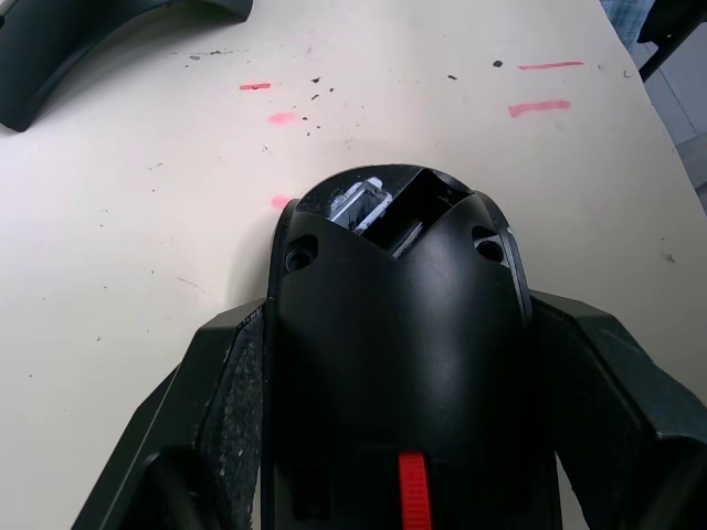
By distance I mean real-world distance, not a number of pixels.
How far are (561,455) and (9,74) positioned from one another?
0.651 ft

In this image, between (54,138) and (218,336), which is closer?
(218,336)

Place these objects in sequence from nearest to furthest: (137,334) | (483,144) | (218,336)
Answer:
1. (218,336)
2. (137,334)
3. (483,144)

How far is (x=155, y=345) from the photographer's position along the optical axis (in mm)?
114

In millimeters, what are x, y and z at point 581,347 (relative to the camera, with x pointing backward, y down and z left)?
(-68, 13, -35)

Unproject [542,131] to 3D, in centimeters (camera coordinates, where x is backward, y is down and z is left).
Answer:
(-14.1, -4.3, -6.1)

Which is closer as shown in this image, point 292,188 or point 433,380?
point 433,380

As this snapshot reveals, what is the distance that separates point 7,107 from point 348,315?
0.498ft

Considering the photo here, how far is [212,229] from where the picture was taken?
12.9cm

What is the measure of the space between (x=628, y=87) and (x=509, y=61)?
0.041m

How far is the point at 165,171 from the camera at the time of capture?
0.461ft

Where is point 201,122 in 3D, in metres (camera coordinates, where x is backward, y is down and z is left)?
(-0.150, -0.050, 0.054)

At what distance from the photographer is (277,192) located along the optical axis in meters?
0.135

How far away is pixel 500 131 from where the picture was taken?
142 mm

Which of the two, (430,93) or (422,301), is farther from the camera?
(430,93)

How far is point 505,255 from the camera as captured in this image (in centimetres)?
9.3

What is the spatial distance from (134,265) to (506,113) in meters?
0.127

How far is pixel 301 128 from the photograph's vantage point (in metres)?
0.146

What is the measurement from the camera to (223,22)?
173mm

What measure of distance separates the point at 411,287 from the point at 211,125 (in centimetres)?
10.1

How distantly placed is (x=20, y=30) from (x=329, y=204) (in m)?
0.134

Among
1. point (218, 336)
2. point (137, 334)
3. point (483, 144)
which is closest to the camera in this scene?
point (218, 336)

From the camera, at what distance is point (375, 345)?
8.3cm
